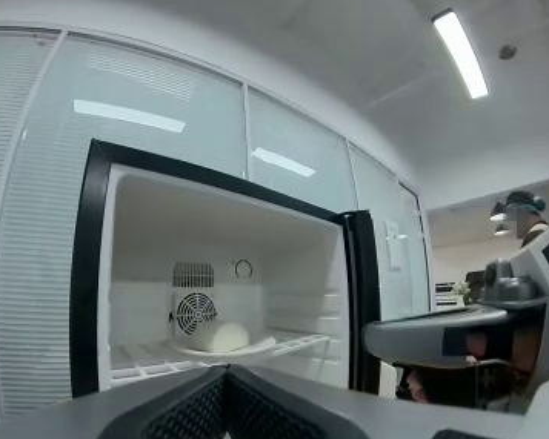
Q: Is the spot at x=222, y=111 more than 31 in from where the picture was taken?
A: Yep.
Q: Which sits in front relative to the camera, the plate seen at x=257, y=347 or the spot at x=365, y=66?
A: plate seen at x=257, y=347
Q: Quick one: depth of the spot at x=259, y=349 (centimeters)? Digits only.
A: 27.4
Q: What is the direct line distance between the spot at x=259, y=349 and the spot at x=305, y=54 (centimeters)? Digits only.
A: 268.2
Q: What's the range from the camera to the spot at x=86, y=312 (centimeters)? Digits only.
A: 12.4
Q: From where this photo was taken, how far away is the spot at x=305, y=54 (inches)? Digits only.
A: 86.2
